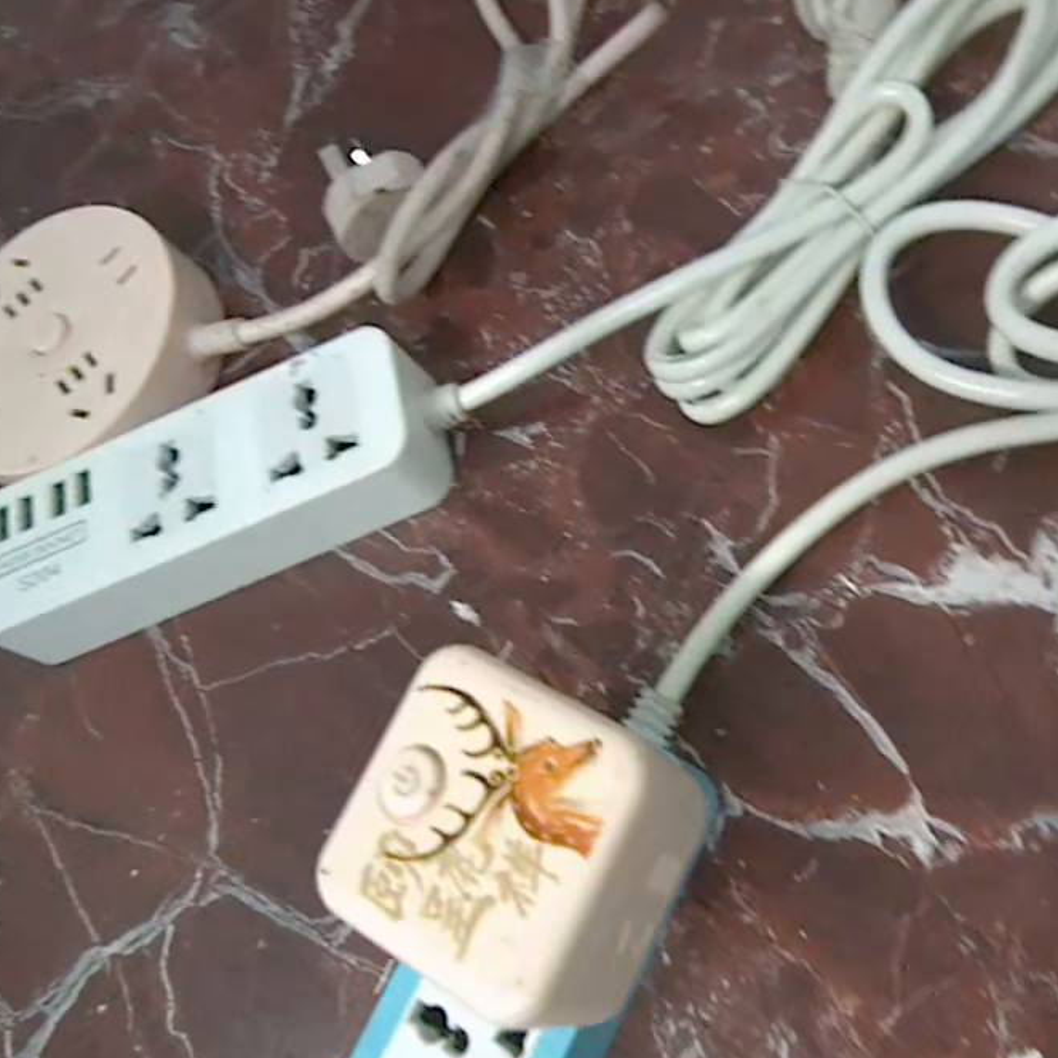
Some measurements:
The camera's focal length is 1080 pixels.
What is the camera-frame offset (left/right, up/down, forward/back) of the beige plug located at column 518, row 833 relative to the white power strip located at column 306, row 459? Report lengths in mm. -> 83 mm right, then 76 mm down, then 120 mm back
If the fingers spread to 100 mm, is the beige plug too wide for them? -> No
